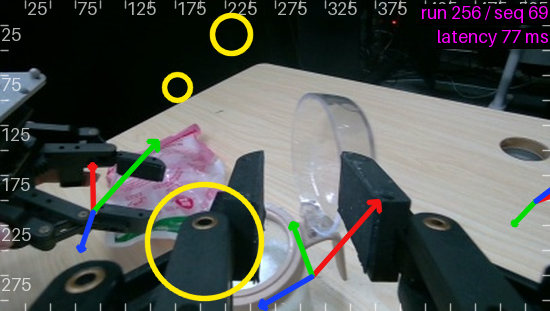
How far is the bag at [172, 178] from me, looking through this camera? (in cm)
35.6 cm.
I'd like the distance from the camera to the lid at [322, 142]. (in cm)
Its depth is about 19.3 cm.
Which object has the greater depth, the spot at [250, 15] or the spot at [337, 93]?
The spot at [250, 15] sits farther back.
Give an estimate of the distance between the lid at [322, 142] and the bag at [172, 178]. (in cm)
That's roughly 22.7 cm.
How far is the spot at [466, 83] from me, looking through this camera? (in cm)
About 172.5 cm from the camera.
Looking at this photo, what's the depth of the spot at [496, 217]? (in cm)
I'd say 28.9 cm.
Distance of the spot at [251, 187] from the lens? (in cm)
The depth is 7.8 cm.
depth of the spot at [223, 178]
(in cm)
37.2 cm from the camera.
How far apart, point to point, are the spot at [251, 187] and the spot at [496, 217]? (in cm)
31.3 cm or so.
